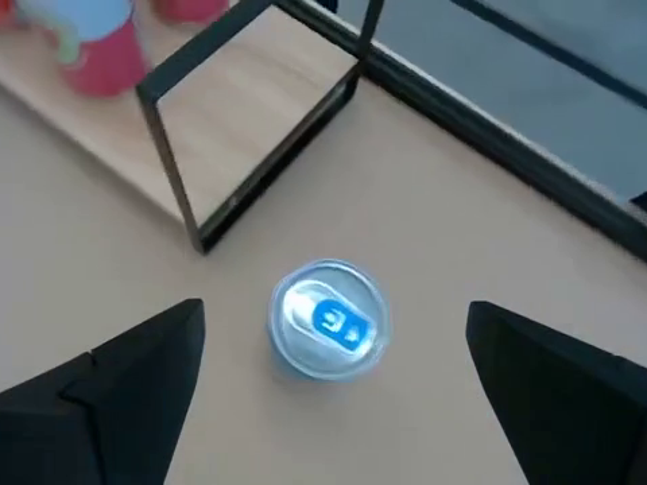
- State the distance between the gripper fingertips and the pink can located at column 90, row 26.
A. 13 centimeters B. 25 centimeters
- B. 25 centimeters
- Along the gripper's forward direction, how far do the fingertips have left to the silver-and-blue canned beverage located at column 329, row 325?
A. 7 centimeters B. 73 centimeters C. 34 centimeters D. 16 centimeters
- A. 7 centimeters
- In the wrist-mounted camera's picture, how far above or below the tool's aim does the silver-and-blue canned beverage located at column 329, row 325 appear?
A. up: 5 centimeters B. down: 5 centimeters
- B. down: 5 centimeters
